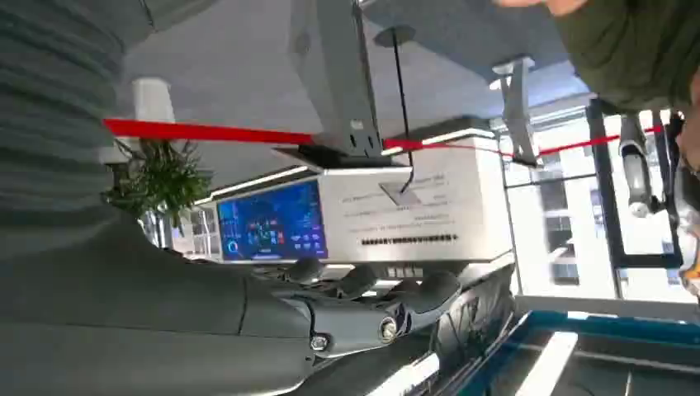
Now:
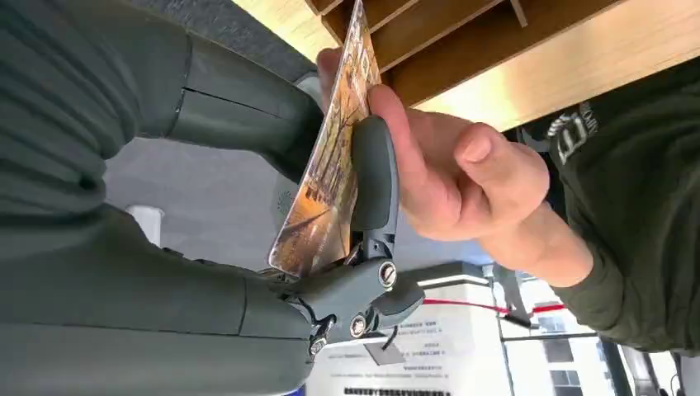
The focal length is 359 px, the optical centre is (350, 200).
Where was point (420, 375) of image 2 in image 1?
[429, 223]
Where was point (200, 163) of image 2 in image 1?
[199, 19]
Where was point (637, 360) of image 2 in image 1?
[635, 174]
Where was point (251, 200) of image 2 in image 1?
[256, 60]
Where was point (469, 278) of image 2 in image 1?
[476, 132]
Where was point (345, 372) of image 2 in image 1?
[361, 227]
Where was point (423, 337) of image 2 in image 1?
[431, 191]
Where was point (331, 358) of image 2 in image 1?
[347, 216]
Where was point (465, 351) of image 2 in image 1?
[470, 200]
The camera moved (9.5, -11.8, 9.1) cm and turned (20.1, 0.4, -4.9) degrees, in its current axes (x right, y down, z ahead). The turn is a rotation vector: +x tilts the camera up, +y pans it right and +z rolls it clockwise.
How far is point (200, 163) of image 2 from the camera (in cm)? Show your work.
Same point in image 1: (199, 19)
Lens distortion: small
Corrected for the turn = (199, 19) rotated by (-20.1, -0.4, 4.9) degrees = (222, 147)
Shift in x = 222 - 200 = 22 px
Pixels from centre = 222 - 350 = -128 px
Depth = (focal length × move right - pixels from centre × move ahead) / shift = (359 × 9.5 - (-128) × 9.1) / 22 = (3410.5 - (-1164.8)) / 22 = 4575.3 / 22 = 208.0 cm
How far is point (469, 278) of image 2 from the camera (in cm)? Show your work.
Same point in image 1: (476, 132)
Lens distortion: small
Corrected for the turn = (476, 132) rotated by (-20.1, -0.4, 4.9) degrees = (473, 270)
Shift in y = 270 - 278 = -8 px, too small to triangulate
Depth ≈ 546.5 cm
